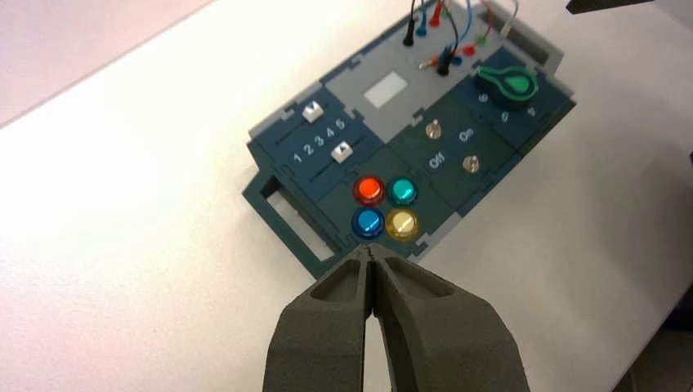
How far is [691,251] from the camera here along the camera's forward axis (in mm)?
435

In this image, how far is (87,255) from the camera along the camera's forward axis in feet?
1.368

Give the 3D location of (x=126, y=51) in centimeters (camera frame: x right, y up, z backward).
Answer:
(-31.9, 21.5, -50.9)

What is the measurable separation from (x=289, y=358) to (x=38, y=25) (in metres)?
0.560

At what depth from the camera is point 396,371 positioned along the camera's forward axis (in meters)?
0.105

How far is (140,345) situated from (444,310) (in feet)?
1.369

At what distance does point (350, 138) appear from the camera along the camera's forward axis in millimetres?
376

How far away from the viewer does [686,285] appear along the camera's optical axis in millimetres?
422

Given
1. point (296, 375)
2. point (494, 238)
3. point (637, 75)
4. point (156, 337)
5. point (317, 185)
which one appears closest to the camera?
point (296, 375)

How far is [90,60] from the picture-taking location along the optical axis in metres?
0.488

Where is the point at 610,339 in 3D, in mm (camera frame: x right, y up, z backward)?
(303, -161, -401)

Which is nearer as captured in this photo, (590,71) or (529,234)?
(529,234)

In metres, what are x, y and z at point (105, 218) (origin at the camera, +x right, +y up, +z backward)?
(-0.295, -0.024, -0.432)

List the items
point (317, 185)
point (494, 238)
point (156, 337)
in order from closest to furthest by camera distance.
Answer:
point (317, 185)
point (156, 337)
point (494, 238)

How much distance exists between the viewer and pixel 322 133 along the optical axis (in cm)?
37.8

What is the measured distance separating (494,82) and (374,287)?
1.101 ft

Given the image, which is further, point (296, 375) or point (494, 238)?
point (494, 238)

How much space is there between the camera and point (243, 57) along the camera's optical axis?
0.510 metres

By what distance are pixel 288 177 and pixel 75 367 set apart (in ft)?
1.019

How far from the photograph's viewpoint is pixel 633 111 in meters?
0.496

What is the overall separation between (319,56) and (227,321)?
376mm

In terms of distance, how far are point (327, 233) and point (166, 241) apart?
214 mm
